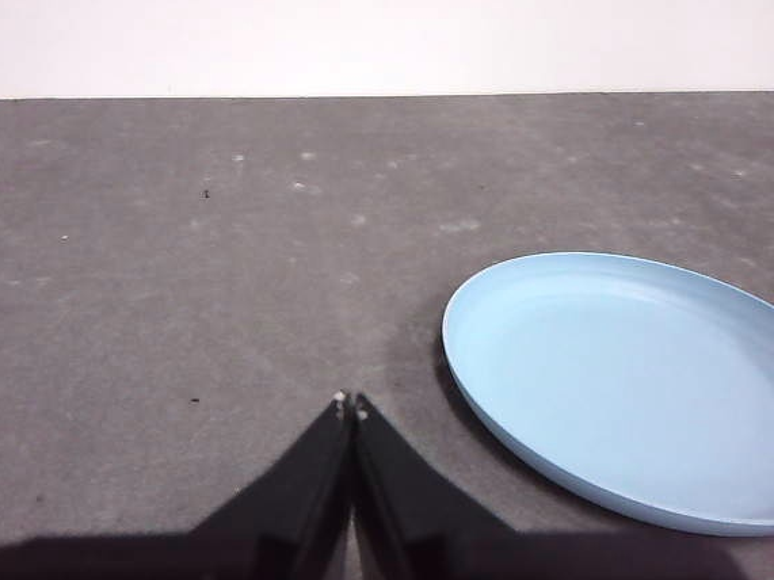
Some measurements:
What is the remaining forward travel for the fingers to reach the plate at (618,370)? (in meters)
roughly 0.173 m
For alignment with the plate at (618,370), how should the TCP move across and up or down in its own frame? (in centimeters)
right by 14.0 cm, then down by 8.0 cm
